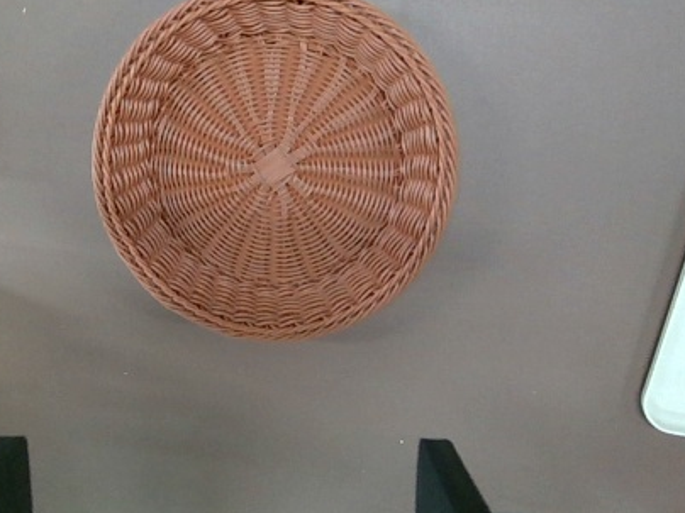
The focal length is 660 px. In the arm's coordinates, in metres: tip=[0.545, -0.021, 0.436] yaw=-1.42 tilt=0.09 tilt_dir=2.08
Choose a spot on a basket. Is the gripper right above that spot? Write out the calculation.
Basket: at (273, 161)
Spot straight below the gripper: (300, 202)
Gap right in the picture ≈ -0.023 m
Gap up in the picture ≈ 0.036 m
Picture right, in the arm's axes = (cos(yaw), sin(yaw)) = (cos(-1.42), sin(-1.42)) = (0.150, -0.989)
Picture up, in the arm's axes = (-sin(yaw), cos(yaw)) = (0.989, 0.150)
Move = gap right × picture right + gap up × picture up = -0.023 × (0.150, -0.989) + 0.036 × (0.989, 0.150) = (0.032, 0.028) m
Target = tip + move = (0.545, -0.021) + (0.032, 0.028) = (0.577, 0.007) m
Length of the move = √(0.032² + 0.028²) = 0.043 m
Lined up (within 0.02 m)? 0.043 ≥ 0.02, so no
